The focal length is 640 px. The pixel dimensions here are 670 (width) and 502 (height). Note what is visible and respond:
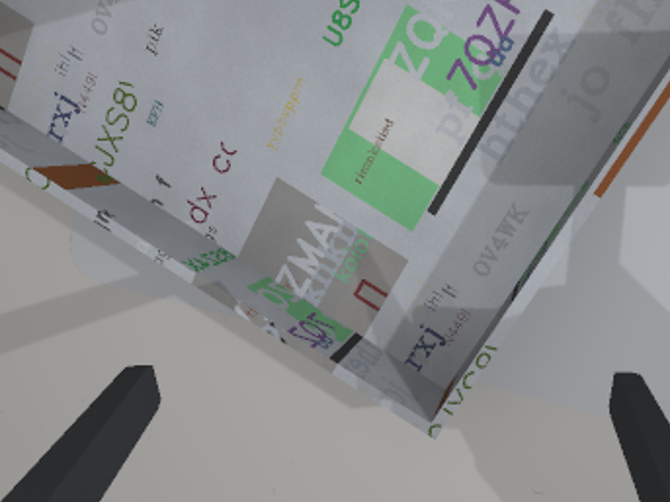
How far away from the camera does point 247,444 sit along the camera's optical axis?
0.269 metres

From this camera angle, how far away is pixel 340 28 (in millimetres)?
222

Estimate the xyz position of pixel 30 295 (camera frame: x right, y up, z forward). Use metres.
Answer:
(-0.125, -0.020, 0.289)

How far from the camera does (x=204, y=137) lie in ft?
0.805

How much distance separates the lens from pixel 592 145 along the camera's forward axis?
201 mm

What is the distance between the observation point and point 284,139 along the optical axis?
23.6 centimetres

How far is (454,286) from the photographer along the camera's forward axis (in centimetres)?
22.4

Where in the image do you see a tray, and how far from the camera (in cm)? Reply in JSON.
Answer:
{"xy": [346, 90], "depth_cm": 22.5}

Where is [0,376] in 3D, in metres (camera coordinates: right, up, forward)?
(-0.144, -0.056, 0.303)

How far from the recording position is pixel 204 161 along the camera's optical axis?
247 mm

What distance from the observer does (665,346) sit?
8.10 inches
